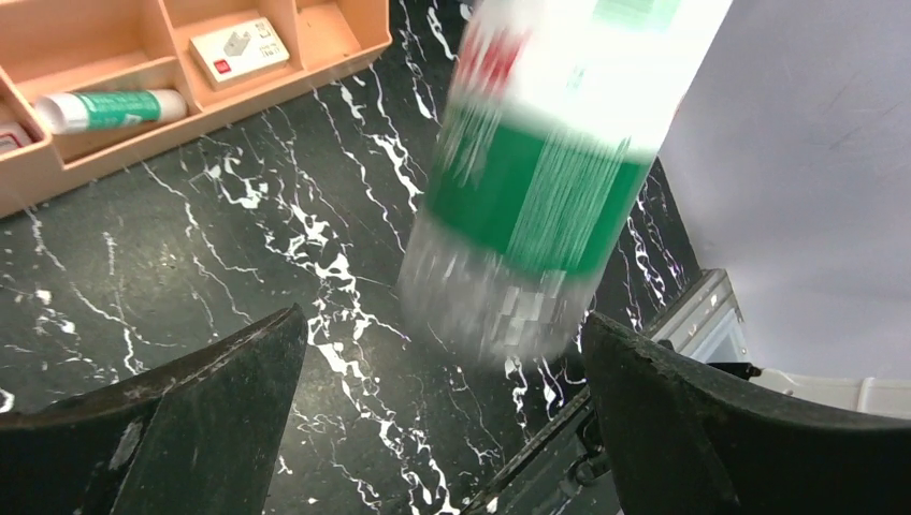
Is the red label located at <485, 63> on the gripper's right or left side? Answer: Hmm, right.
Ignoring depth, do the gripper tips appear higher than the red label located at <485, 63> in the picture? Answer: No.
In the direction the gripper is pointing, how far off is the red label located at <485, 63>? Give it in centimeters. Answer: 3.4 cm.
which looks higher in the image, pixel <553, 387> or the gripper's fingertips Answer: The gripper's fingertips are higher in the image.
